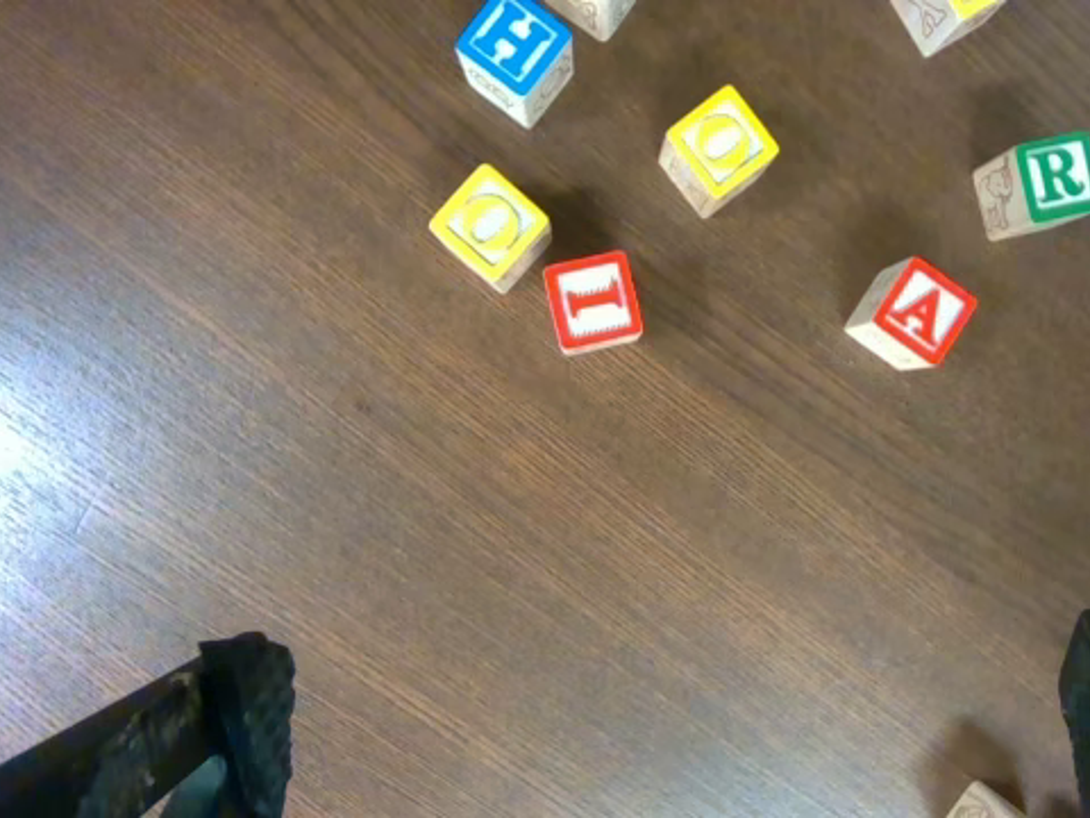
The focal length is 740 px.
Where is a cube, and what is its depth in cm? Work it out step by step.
Position in the image: (716, 155)
Edge pixels: (689, 116), (745, 187)
Size in pixels = √((745 - 689)² + (187 - 116)²) = 90 px
Real size ≈ 3.2 cm
Depth = focal length × real size / size in pixels = 740 × 3.2 / 90 = 26.3 cm
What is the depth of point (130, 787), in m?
0.07
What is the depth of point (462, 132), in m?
0.28
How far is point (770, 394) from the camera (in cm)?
29.4
